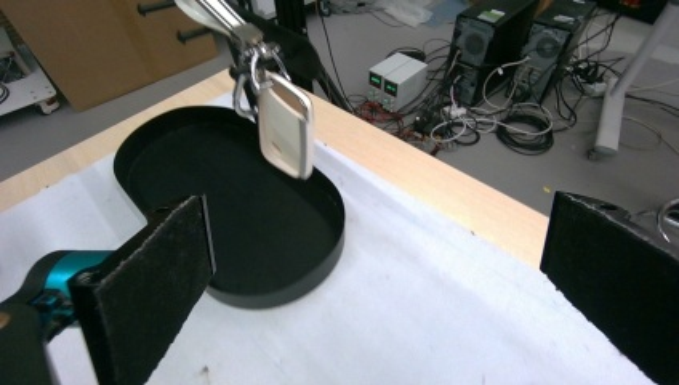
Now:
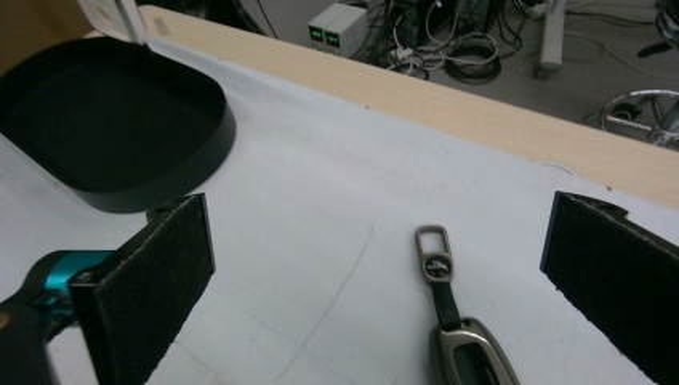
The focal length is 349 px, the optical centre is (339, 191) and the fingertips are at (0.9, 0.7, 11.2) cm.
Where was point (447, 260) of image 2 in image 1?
out of view
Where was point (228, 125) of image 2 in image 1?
[343, 233]
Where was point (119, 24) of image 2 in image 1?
[292, 156]
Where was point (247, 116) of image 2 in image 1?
[354, 218]
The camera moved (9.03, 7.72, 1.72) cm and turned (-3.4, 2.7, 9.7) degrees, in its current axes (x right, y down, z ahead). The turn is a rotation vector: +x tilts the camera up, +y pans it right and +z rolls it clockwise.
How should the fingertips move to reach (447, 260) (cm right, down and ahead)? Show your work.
Same point in image 1: out of view, so can't triangulate
Depth ≈ 21.9 cm
Right of the camera = (x − centre x) × depth / focal length = (447 − 339) × 21.9 / 349 = 6.8 cm
Down from the camera = (y − centre y) × depth / focal length = (260 − 191) × 21.9 / 349 = 4.3 cm
Offset = (right, down, depth) − fingertips = (6.8, 4.3, 21.9) − (0.9, 0.7, 11.2) = (5.9, 3.6, 10.7) cm
If I closed now, would that point be between the fingertips? no
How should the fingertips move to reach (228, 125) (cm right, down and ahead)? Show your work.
Same point in image 1: (343, 233)
Lens distortion: small
With the camera's turn undone = (343, 233) rotated by (3.4, -2.7, -9.7) degrees = (332, 212)
Disparity in x = 332 − 228 = 104 px
Pixels from centre = 332 − 339 = -7 px
Depth = (focal length × move right − pixels from centre × move ahead) / disparity = (349 × 9.03 − (-7) × 1.72) / 104 = (3151.47 − (-12.04)) / 104 = 3163.51 / 104 = 30.4 cm
Right of the camera = (x − centre x) × depth / focal length = (228 − 339) × 30.4 / 349 = -9.7 cm
Down from the camera = (y − centre y) × depth / focal length = (125 − 191) × 30.4 / 349 = -5.7 cm
Offset = (right, down, depth) − fingertips = (-9.7, -5.7, 30.4) − (0.9, 0.7, 11.2) = (-10.6, -6.4, 19.2) cm
If I closed now, would that point be between the fingertips? no
